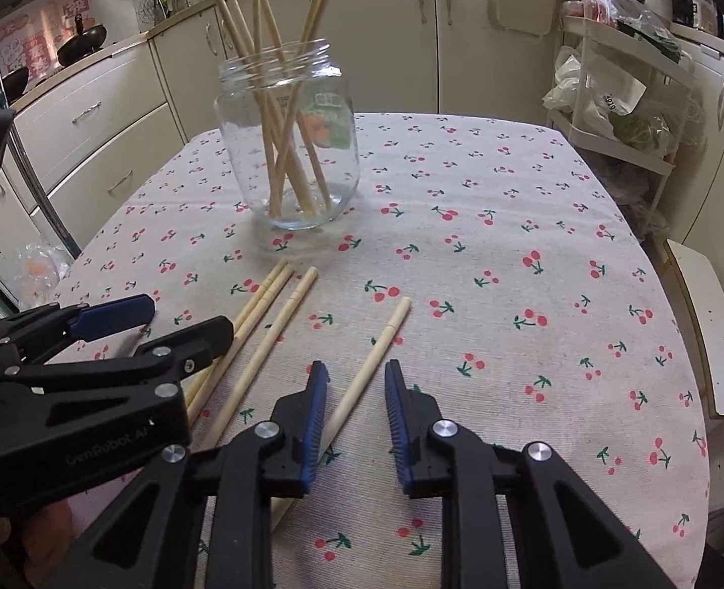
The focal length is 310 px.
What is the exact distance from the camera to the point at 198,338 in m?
0.119

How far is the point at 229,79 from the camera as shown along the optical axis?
0.419 ft

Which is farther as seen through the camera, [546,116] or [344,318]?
[546,116]

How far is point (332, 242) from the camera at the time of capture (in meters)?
0.192

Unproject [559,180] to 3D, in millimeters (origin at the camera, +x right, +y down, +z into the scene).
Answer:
(172, -99, 217)

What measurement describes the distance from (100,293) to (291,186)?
0.182 meters

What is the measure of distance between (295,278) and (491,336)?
111mm

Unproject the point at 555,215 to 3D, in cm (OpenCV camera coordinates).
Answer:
(14.1, -5.8, 18.9)

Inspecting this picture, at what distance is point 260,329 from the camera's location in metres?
0.154

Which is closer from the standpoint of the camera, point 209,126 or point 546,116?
point 546,116

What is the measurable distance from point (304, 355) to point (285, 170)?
0.108m

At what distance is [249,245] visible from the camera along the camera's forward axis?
0.201 meters

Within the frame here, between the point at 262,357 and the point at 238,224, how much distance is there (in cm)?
12.3

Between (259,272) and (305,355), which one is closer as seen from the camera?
(305,355)

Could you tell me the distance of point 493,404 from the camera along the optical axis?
0.116m

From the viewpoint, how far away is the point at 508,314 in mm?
144

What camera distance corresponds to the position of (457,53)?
655 mm
